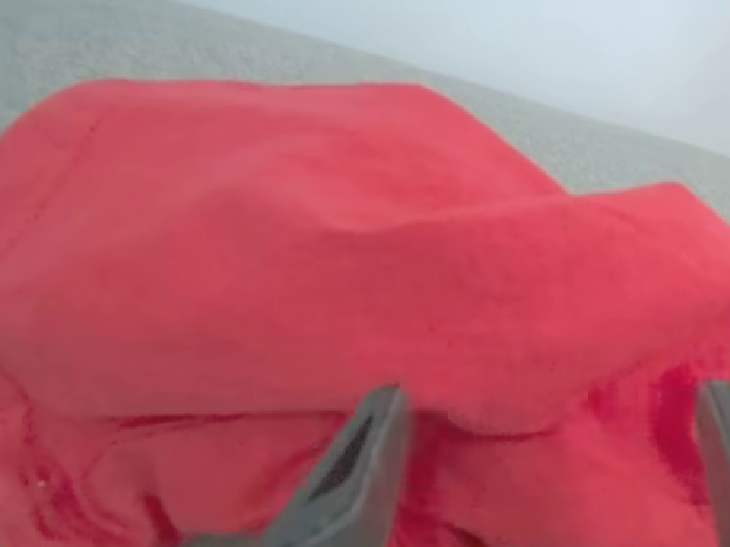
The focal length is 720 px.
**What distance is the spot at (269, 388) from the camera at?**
4.9 inches.

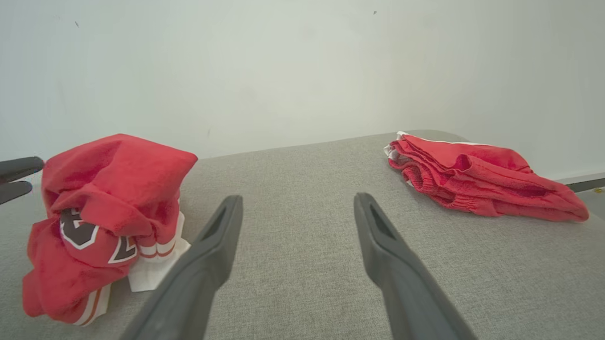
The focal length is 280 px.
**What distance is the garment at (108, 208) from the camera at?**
7.4 inches.

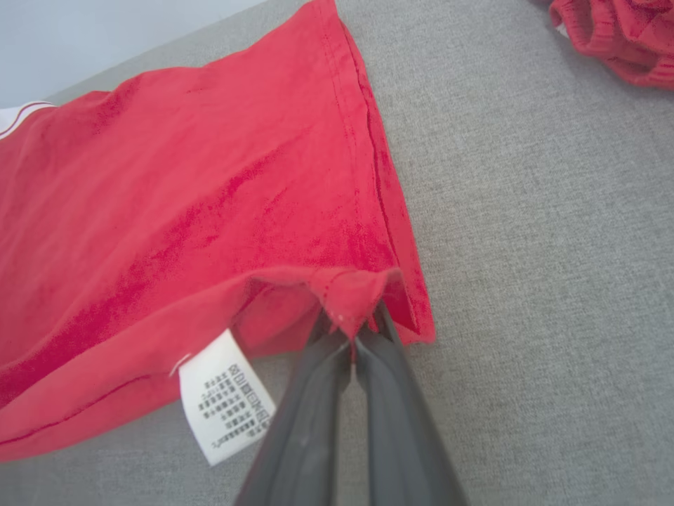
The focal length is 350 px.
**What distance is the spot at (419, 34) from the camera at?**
9.4 inches.

